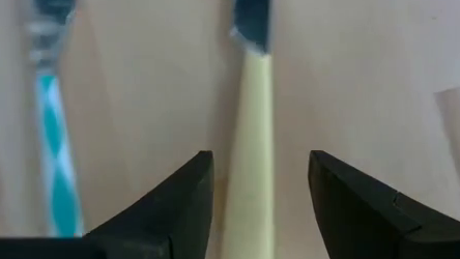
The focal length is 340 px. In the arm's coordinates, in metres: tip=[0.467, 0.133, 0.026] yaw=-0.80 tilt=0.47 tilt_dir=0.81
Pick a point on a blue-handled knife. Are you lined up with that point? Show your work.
Blue-handled knife: at (56, 150)
Spot straight below the gripper: (264, 163)
Gap right in the image ≈ -0.079 m
Gap up in the image ≈ 0.004 m
Image right, in the arm's axes = (cos(yaw), sin(yaw)) = (cos(-0.80), sin(-0.80)) = (0.697, -0.717)
Image up, in the arm's axes = (-sin(yaw), cos(yaw)) = (0.717, 0.697)
Move = gap right · image right + gap up · image up = -0.079 · (0.697, -0.717) + 0.004 · (0.717, 0.697) = (-0.052, 0.059) m
Goal = tip + move = (0.467, 0.133) + (-0.052, 0.059) = (0.415, 0.192) m
Length of the move = √((-0.052)² + 0.059²) = 0.079 m
Lined up (within 0.02 m)? 0.079 ≥ 0.02, so no
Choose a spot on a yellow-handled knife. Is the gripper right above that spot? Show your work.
Yellow-handled knife: at (255, 123)
Spot straight below the gripper: (264, 163)
Gap right in the image ≈ -0.004 m
Gap up in the image ≈ 0.015 m
Image right, in the arm's axes = (cos(yaw), sin(yaw)) = (cos(-0.80), sin(-0.80)) = (0.697, -0.717)
Image up, in the arm's axes = (-sin(yaw), cos(yaw)) = (0.717, 0.697)
Move = gap right · image right + gap up · image up = -0.004 · (0.697, -0.717) + 0.015 · (0.717, 0.697) = (0.008, 0.013) m
Goal = tip + move = (0.467, 0.133) + (0.008, 0.013) = (0.475, 0.146) m
Length of the move = √(0.008² + 0.013²) = 0.015 m
Lined up (within 0.02 m)? 0.015 < 0.02, so yes
